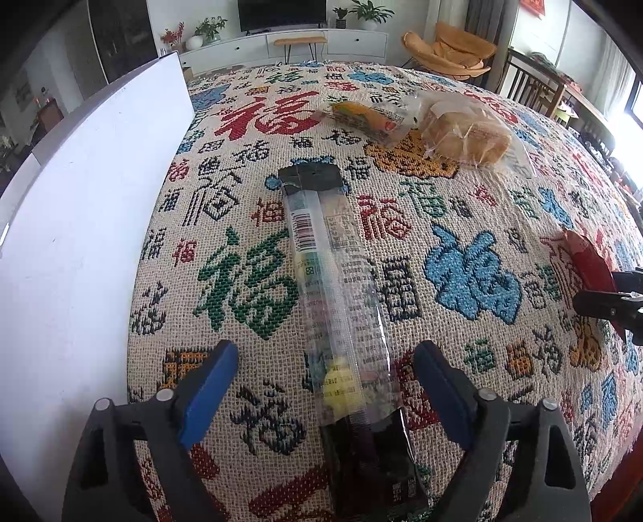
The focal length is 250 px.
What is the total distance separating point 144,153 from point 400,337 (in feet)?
0.724

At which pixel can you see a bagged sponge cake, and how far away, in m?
(466, 135), 0.150 m

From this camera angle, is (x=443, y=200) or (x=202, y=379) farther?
(x=443, y=200)

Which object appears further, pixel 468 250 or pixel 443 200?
pixel 443 200

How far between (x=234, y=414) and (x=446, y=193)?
20.3cm

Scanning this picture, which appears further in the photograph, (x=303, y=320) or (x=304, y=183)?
(x=304, y=183)

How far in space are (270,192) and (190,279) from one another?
80 mm

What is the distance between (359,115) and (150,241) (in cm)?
20.9

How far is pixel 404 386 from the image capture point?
0.353ft

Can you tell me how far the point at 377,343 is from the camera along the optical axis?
109mm

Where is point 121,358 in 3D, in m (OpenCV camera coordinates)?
(-0.118, 0.048, 0.101)

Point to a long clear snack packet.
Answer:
[334,289]

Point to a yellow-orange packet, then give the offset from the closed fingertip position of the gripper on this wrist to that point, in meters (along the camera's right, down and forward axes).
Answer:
(366, 119), offset (0.038, -0.180, 0.063)

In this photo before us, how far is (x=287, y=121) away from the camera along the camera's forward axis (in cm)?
21.4

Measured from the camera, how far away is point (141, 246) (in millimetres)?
141

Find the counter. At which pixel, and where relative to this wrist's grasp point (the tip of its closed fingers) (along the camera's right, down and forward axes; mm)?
(474, 225), offset (110, -72, 24)

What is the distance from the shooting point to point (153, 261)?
5.48 inches

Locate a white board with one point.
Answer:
[80, 225]

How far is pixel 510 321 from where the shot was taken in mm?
121

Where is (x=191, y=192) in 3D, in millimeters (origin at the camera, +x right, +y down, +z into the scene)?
(-106, -67, 169)

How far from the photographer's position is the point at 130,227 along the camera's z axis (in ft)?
0.416

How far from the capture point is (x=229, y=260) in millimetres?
139
